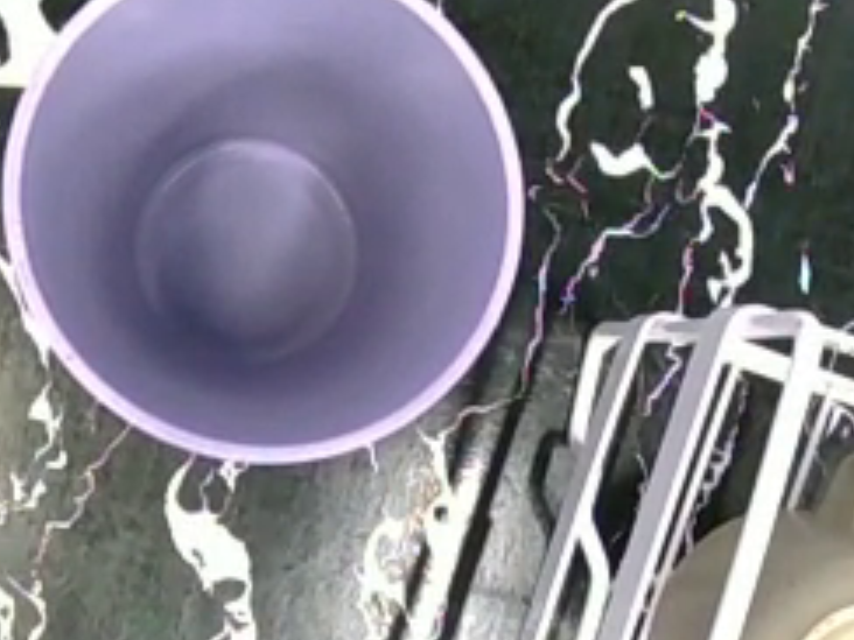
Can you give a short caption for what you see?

Purple cup and white rack on dark marbled surface

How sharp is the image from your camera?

It is somewhat soft and low in detail, though the main shapes are clear.

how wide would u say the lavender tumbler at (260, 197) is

Just about 8.7 centimetres.

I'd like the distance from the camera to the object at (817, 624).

Approximately 28.9 centimetres.

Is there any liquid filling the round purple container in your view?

No, it looks empty.

